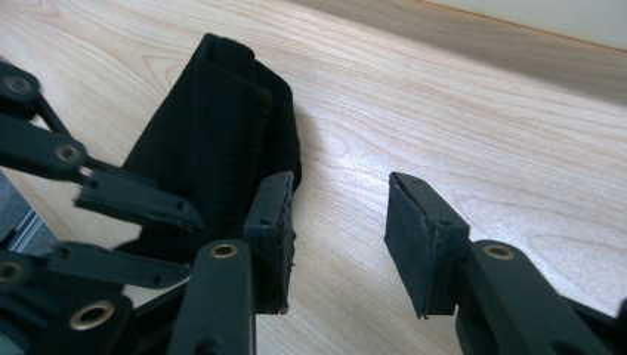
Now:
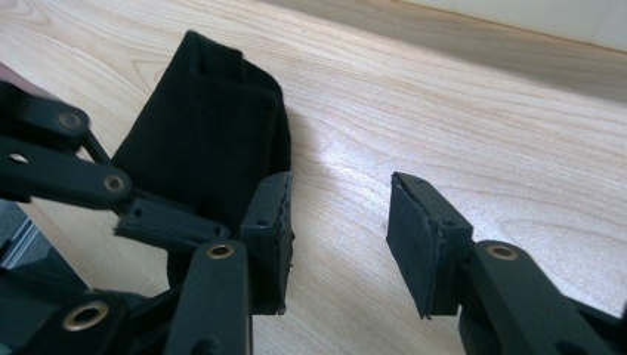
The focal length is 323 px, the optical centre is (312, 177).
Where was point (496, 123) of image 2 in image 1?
[523, 132]
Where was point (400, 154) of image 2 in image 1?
[422, 161]
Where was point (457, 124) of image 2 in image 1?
[482, 132]
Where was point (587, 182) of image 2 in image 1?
[622, 197]
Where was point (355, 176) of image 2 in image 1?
[374, 183]
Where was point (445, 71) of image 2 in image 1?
[470, 76]
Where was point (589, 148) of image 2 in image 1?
[624, 161]
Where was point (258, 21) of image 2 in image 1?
[273, 18]
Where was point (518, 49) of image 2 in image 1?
[548, 55]
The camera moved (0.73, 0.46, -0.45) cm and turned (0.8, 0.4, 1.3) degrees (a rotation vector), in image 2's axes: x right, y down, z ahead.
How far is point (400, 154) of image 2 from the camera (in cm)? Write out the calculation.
Match in image 1: (422, 161)
Lens distortion: small
Without the rotation = (422, 161) rotated by (-0.8, -0.4, -1.3) degrees = (419, 163)
Shift in x = 419 - 400 = 19 px
Pixels from centre = 419 - 312 = 107 px
Depth = (focal length · move right - pixels from centre · move ahead) / shift = (323 · 0.73 - 107 · (-0.45)) / 19 = (235.79 - (-48.15)) / 19 = 283.94 / 19 = 14.9 cm
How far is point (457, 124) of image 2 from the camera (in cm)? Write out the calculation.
Match in image 1: (482, 132)
Lens distortion: small
Without the rotation = (482, 132) rotated by (-0.8, -0.4, -1.3) degrees = (478, 133)
Shift in x = 478 - 457 = 21 px
Pixels from centre = 478 - 312 = 166 px
Depth = (focal length · move right - pixels from centre · move ahead) / shift = (323 · 0.73 - 166 · (-0.45)) / 21 = (235.79 - (-74.7)) / 21 = 310.49 / 21 = 14.8 cm
